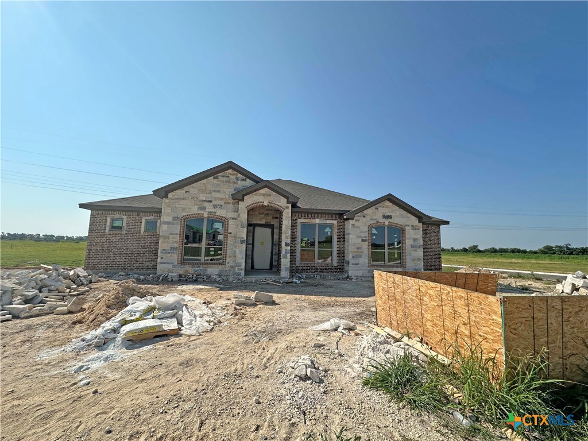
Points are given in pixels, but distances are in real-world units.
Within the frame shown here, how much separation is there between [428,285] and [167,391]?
4.45 m

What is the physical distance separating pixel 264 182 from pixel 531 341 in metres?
11.0

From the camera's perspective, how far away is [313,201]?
15.4 metres

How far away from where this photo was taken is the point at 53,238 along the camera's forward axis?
6894 centimetres

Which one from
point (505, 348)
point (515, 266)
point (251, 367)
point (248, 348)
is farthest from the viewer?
point (515, 266)

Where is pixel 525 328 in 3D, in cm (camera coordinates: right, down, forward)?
(296, 139, 316)

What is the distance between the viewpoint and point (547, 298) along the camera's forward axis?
326 cm

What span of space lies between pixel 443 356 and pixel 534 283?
1500 centimetres

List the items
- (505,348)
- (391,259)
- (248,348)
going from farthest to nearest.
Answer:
(391,259)
(248,348)
(505,348)

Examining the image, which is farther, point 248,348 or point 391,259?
point 391,259

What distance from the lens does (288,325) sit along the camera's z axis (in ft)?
19.6

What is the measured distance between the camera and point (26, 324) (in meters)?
5.97

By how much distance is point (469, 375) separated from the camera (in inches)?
125

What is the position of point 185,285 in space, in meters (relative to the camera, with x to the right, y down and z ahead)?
(-4.70, 2.83, 10.70)

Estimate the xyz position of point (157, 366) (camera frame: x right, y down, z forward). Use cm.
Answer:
(-224, 239, 405)

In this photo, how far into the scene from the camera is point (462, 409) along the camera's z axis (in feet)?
9.61

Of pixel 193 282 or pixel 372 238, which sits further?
pixel 372 238

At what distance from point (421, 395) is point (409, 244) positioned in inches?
475

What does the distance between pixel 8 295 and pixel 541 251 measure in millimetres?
86394

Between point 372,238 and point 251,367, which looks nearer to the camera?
point 251,367

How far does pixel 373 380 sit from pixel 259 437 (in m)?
1.73

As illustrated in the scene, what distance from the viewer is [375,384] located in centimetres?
344

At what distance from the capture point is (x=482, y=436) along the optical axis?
8.46ft
